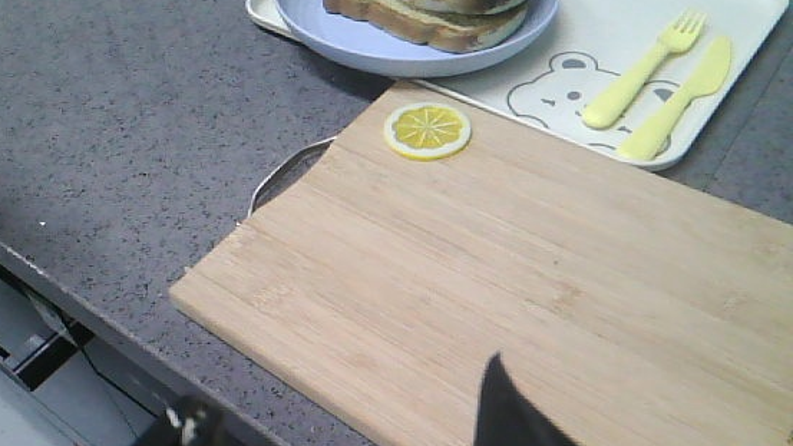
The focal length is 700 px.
Query: Left or right in the image: which way should the plate seen at (406, 60) be moved to line up with the gripper?
Result: left
Query: Which direction in the image should the yellow lemon move to be in line with the gripper? Say right or left.
Result: left
Query: For the plate seen at (406, 60) to reach the yellow lemon, which vertical direction in the image does it need to move?
Result: down
